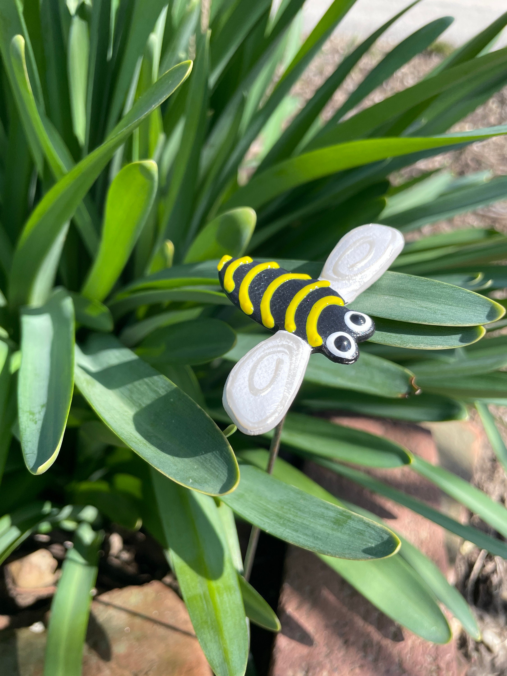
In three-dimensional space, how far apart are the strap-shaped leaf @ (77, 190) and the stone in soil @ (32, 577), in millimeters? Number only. 234
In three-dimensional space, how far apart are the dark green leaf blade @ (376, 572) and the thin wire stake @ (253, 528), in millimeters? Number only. 76
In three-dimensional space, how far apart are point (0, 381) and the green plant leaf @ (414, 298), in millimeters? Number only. 172
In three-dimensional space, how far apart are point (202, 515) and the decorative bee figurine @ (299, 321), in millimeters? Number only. 119
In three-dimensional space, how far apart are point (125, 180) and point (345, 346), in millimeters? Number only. 116
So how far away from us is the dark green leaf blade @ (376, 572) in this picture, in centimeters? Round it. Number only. 34
